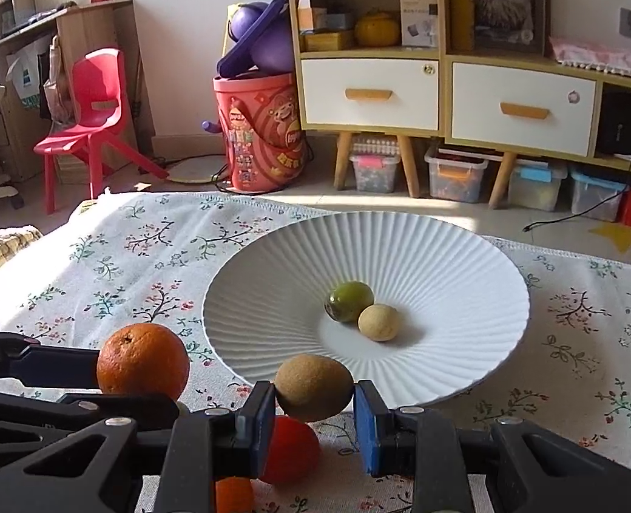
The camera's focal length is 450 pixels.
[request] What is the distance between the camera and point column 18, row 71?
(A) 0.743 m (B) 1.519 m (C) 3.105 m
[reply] (B) 1.519 m
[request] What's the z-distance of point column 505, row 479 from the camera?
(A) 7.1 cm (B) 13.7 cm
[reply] (A) 7.1 cm
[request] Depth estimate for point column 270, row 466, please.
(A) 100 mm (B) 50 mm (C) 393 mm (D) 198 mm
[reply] (D) 198 mm
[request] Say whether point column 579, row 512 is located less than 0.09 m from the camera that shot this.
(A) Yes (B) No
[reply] (A) Yes
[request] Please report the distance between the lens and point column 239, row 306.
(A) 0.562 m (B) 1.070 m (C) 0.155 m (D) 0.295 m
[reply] (D) 0.295 m
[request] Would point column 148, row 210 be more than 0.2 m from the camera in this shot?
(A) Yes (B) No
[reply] (A) Yes
